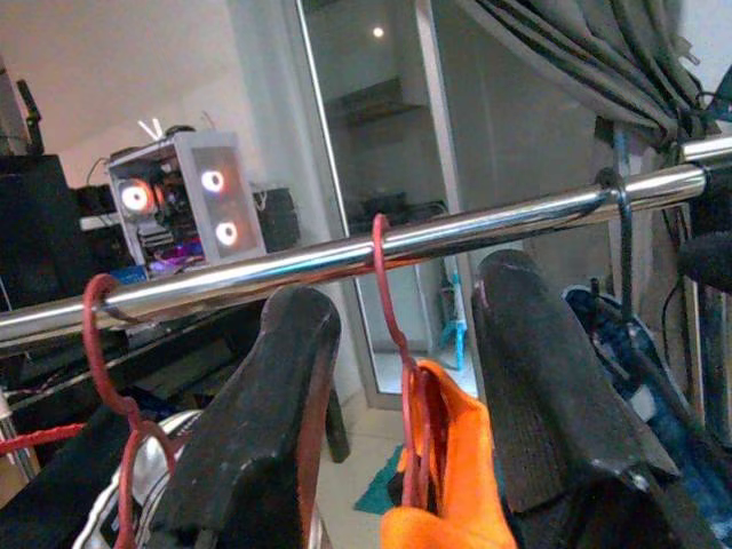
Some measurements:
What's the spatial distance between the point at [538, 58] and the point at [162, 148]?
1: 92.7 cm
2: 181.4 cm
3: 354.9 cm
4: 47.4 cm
1
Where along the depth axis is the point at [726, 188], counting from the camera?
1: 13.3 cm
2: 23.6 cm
2
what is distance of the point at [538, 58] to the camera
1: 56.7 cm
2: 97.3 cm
2
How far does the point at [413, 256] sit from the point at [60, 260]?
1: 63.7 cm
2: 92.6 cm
2
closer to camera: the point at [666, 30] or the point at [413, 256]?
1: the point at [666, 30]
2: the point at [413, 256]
2
